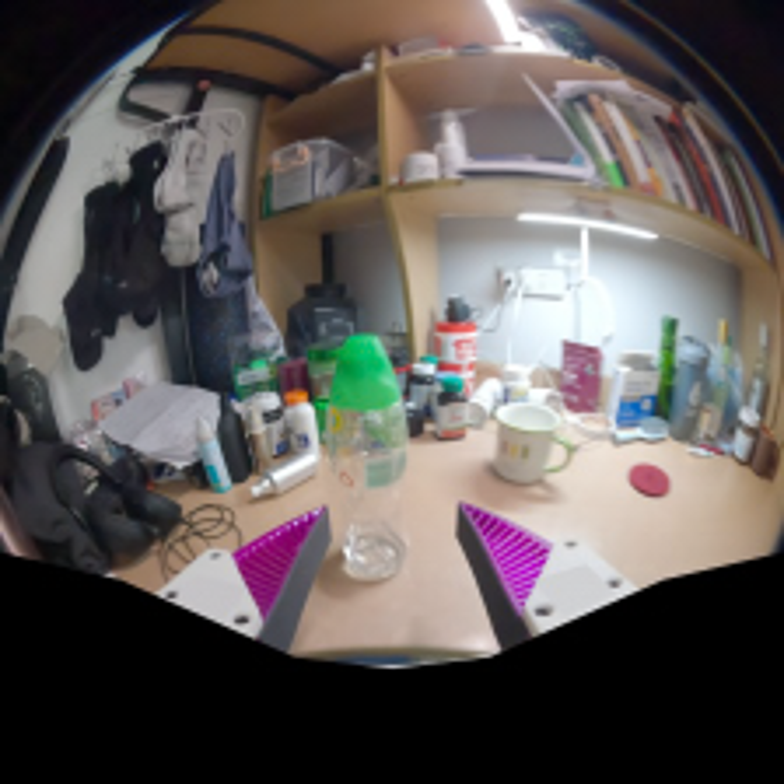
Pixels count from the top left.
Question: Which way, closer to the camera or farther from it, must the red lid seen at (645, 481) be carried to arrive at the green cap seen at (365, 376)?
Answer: closer

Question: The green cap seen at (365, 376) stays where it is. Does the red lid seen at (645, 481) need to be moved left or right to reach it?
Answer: left

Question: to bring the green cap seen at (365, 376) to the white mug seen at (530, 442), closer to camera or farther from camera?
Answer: farther

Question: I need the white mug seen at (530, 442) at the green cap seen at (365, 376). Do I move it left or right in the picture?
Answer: left

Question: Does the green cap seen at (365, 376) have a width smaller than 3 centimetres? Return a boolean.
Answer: false

